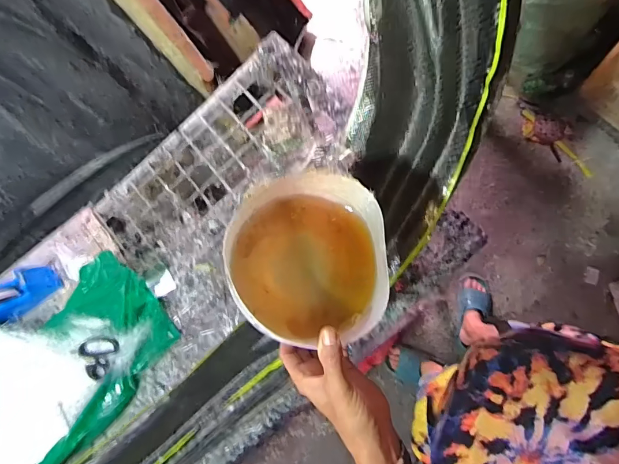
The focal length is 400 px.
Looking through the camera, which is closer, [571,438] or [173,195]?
[571,438]

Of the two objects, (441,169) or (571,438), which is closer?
(571,438)

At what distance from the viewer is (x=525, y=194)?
1.529m

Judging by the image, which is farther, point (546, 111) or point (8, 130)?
point (546, 111)

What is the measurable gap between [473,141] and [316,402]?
1.207 ft

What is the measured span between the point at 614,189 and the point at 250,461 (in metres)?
1.709

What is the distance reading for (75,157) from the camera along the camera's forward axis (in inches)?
61.06

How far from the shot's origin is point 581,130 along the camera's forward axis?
156.2cm

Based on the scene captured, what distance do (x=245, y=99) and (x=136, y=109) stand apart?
3.001ft

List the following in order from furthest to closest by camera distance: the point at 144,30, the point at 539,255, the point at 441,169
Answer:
1. the point at 539,255
2. the point at 144,30
3. the point at 441,169

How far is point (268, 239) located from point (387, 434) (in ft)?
0.772

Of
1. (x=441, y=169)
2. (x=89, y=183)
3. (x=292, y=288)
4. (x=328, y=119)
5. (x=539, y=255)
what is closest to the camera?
(x=292, y=288)

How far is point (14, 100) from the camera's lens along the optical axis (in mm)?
1367

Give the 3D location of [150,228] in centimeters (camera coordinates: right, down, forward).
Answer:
(-35.4, -0.8, 88.9)

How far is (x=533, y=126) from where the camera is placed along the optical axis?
1.563 m

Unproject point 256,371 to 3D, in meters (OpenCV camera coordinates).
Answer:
(-0.098, 0.258, 0.732)

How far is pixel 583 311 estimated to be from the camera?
1.425 meters

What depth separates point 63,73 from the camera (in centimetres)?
138.1

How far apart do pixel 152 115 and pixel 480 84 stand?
4.793 ft

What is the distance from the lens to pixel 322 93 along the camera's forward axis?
0.815 meters

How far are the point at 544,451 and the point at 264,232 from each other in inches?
12.64

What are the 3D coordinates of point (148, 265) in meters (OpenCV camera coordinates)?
(-0.352, 0.074, 0.875)

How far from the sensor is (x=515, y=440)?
31.3cm
